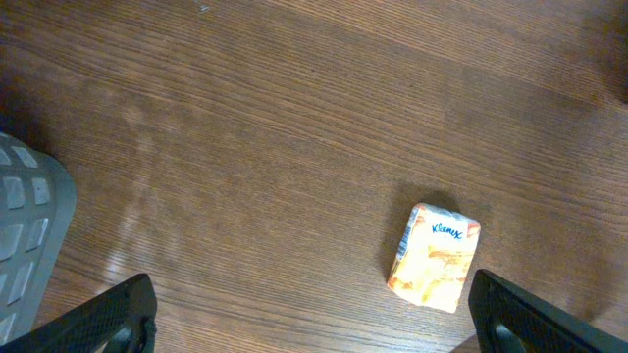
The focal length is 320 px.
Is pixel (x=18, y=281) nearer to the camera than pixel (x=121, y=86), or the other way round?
pixel (x=18, y=281)
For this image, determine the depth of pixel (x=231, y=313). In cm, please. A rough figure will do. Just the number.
27
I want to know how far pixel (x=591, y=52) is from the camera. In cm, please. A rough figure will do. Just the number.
28
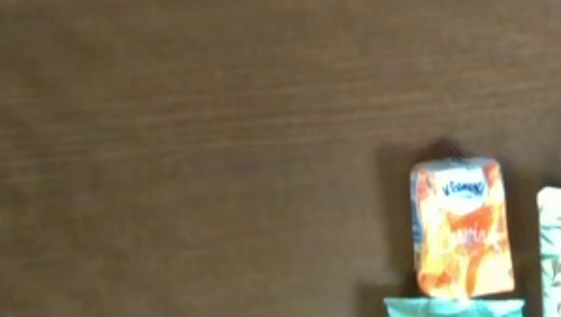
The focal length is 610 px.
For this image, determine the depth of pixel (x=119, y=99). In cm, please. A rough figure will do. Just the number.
37
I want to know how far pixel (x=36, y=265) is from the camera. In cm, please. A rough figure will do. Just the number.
36
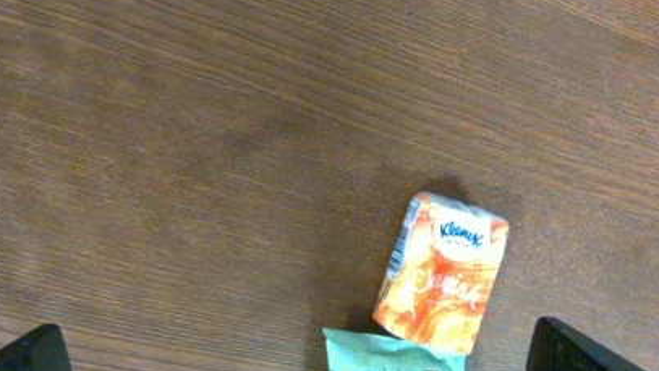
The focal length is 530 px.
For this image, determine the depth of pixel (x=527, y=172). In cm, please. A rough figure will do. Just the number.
32
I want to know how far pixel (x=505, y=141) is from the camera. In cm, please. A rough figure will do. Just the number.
32
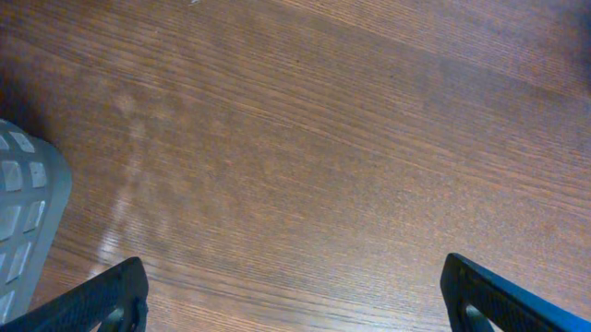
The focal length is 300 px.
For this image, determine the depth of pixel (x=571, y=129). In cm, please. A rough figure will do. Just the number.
28
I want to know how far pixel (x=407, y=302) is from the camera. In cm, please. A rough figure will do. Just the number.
28
